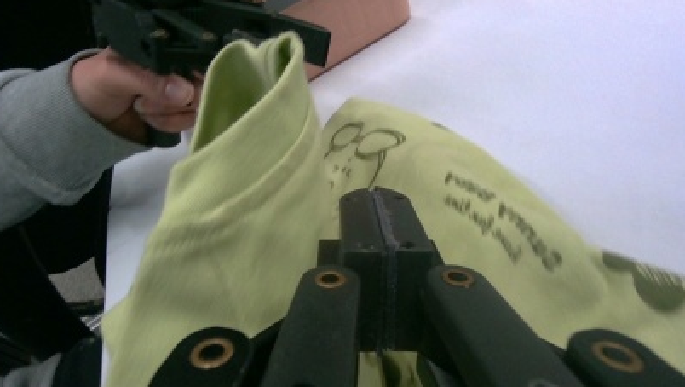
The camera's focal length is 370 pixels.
<question>Depth of the point at [229, 21] from the viewer?
[1] 45.0cm
[2] 11.5cm
[3] 22.7cm</question>
<answer>3</answer>
<question>Depth of the point at [380, 57] from the viewer?
[1] 36.2cm
[2] 17.0cm</question>
<answer>1</answer>
<question>Depth of the point at [336, 98] from the viewer?
[1] 22.1cm
[2] 33.4cm</question>
<answer>2</answer>
<question>Depth of the point at [55, 118] from the viewer?
[1] 38.0cm
[2] 60.8cm
[3] 97.1cm
[4] 23.8cm</question>
<answer>4</answer>
<question>Depth of the point at [644, 219] from the viewer?
[1] 23.9cm
[2] 16.0cm
[3] 35.7cm</question>
<answer>2</answer>
